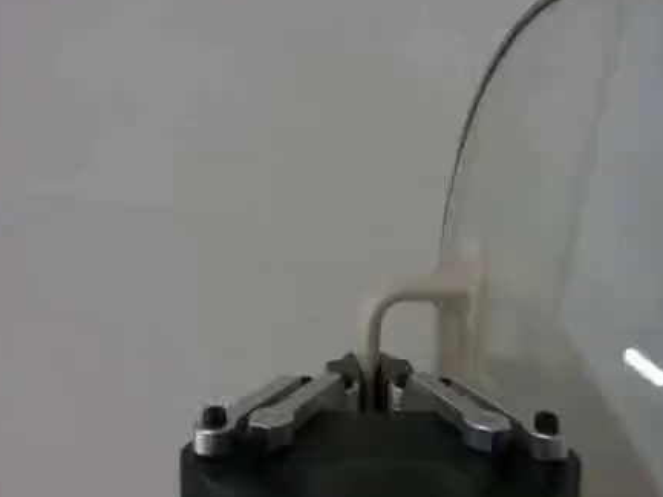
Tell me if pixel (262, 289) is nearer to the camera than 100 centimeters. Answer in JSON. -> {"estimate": true}
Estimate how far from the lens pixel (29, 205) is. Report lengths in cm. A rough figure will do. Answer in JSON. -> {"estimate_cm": 57}
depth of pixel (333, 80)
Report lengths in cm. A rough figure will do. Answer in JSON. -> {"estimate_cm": 55}
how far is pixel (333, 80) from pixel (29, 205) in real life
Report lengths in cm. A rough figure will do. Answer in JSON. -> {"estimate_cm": 37}
